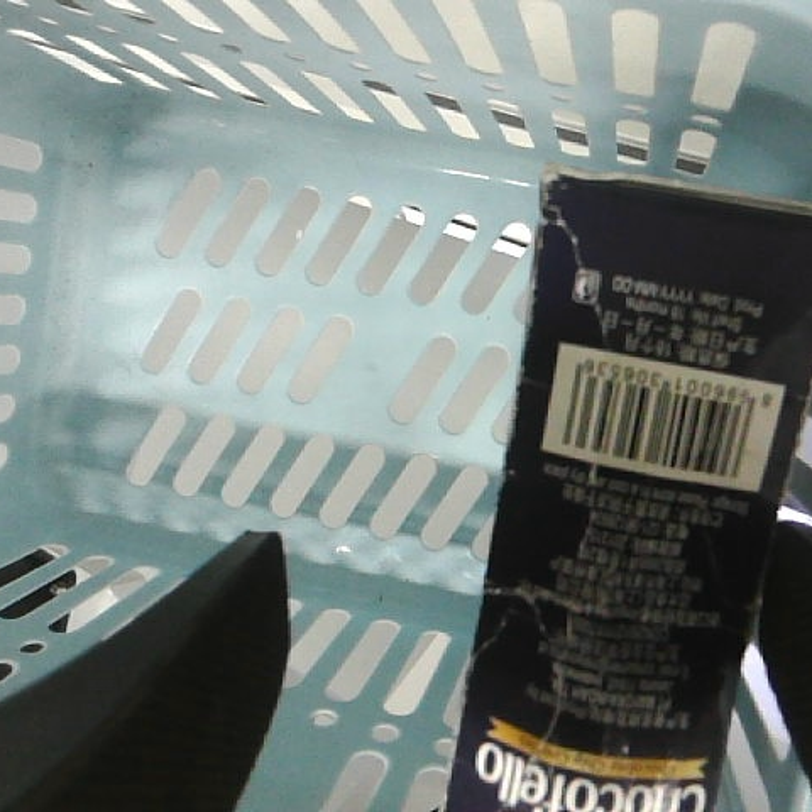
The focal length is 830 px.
- What distance is the yellow label at (560, 757) from the robot's fingertips (centimetres)? Digits only.
= 2.3
